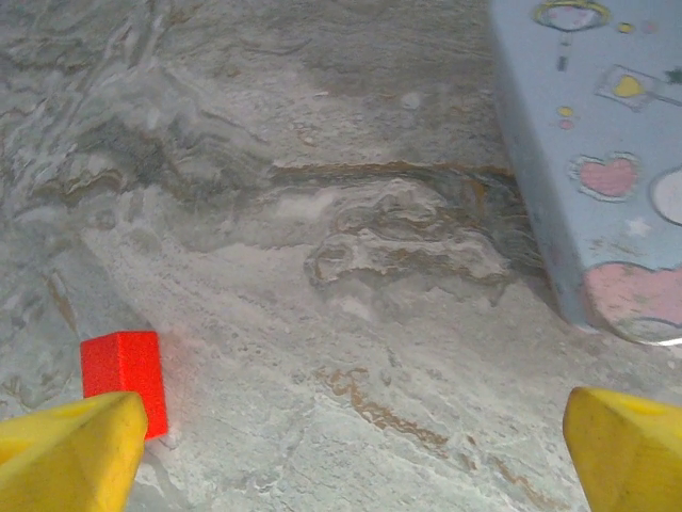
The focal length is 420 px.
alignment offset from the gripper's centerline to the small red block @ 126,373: 12.2 cm left, then 8.3 cm down
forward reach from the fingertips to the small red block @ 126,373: 10.6 cm
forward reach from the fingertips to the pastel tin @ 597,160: 5.6 cm
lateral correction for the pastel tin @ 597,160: right
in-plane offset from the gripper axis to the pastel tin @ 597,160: 7.3 cm right, then 4.4 cm up
